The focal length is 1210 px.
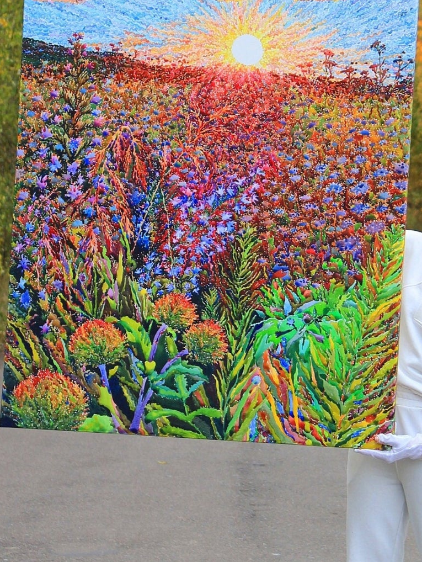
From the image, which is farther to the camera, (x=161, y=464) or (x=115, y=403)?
(x=161, y=464)

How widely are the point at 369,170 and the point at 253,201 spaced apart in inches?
14.6

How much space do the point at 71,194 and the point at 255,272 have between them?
622 millimetres

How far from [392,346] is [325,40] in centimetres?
97

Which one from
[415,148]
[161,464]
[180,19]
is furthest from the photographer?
[415,148]

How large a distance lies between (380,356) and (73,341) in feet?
3.10

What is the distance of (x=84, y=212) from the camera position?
379 centimetres

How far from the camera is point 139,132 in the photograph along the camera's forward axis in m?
3.79

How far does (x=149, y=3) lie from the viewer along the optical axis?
369cm

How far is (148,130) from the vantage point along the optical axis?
3.79m

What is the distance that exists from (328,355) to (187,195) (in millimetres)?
662

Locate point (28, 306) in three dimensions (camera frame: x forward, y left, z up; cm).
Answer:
(379, 56, -8)

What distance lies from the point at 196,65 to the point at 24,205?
2.25 feet

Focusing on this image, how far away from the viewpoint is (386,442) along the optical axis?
3677 mm

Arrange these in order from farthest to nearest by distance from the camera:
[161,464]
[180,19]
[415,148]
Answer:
[415,148] → [161,464] → [180,19]

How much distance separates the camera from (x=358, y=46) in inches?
145

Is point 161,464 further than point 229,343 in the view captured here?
Yes

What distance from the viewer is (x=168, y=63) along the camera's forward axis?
3727mm

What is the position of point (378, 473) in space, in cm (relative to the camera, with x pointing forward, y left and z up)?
(393, -54, -62)

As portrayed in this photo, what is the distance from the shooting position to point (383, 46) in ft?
12.0

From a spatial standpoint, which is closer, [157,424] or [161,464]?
[157,424]

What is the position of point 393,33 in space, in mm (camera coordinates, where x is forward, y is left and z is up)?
(3647, -557, 754)

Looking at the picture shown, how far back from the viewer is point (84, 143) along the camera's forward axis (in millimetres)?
3763
